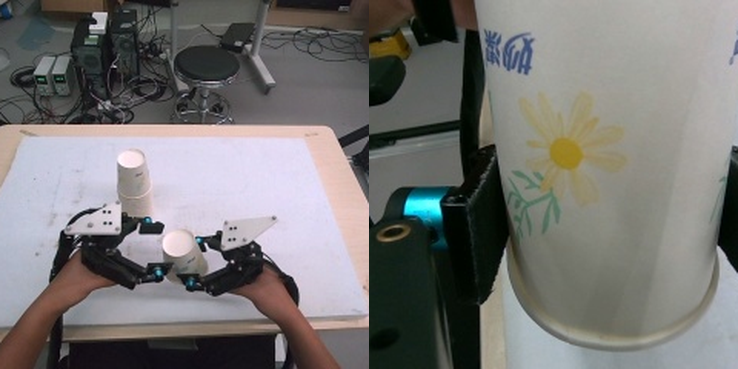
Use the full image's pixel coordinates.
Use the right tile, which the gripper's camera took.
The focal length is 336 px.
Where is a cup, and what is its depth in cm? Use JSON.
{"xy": [617, 116], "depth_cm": 6.5}
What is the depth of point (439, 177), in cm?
127.6
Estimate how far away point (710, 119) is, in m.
0.070
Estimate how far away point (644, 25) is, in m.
0.058
